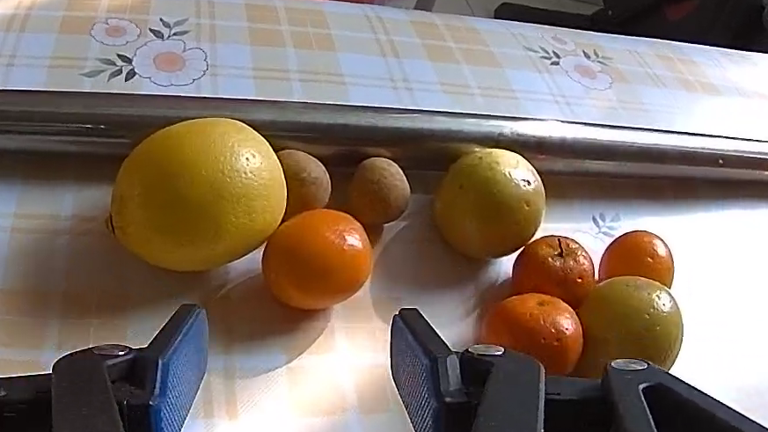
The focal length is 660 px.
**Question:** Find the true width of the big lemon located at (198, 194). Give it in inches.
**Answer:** about 2.4 inches

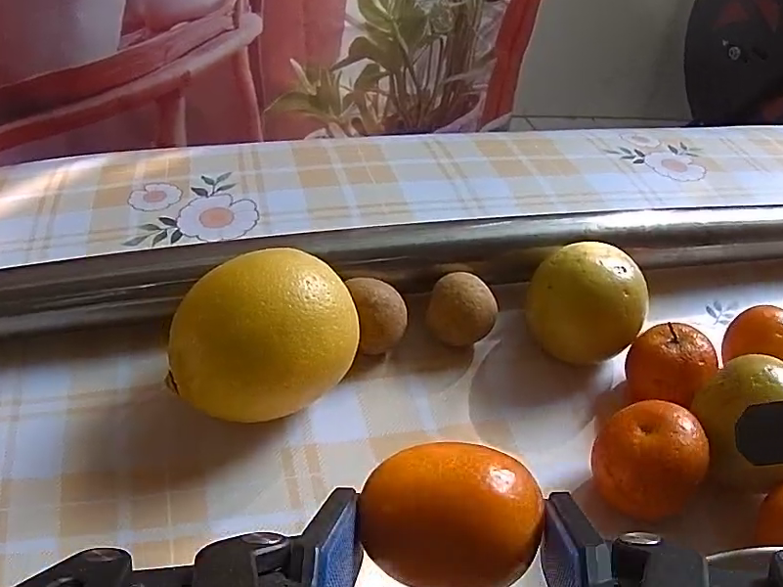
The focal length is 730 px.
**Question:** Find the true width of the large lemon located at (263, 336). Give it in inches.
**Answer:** about 2.5 inches

